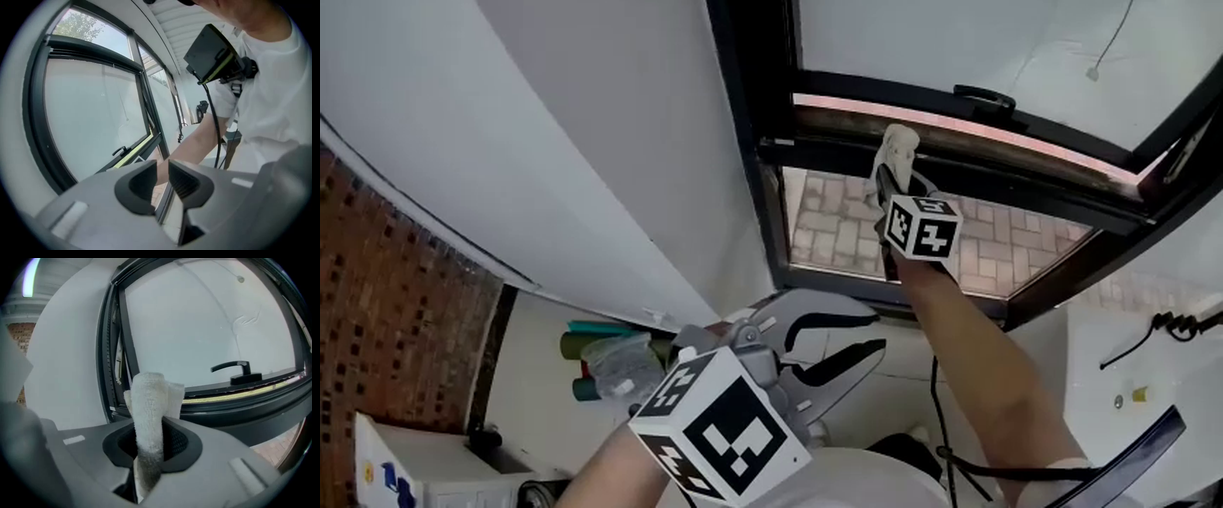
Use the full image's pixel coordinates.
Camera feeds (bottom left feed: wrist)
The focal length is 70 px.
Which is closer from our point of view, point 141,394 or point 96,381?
point 141,394

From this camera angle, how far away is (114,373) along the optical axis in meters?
0.226

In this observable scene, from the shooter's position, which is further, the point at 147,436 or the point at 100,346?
the point at 100,346

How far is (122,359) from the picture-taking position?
0.260 m

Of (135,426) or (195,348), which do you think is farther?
(195,348)

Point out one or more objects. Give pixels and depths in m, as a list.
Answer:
- cloth [151,404]: 0.084 m

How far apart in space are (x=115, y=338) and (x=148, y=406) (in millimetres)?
293

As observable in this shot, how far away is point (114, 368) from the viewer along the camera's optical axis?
0.751 ft

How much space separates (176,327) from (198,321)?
6.8 centimetres

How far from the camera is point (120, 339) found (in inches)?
10.20

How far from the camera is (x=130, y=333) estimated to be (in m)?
0.284

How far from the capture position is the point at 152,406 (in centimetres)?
8.3

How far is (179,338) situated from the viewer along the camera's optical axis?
7.78 inches

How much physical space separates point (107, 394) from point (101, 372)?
0.261 ft

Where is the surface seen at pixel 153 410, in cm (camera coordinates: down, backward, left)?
(3.2, -8.3, 0.2)

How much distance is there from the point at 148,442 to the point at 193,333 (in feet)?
0.857

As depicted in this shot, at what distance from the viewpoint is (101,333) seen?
227 millimetres

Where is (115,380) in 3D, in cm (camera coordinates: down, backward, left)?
(-0.7, -22.3, 13.0)
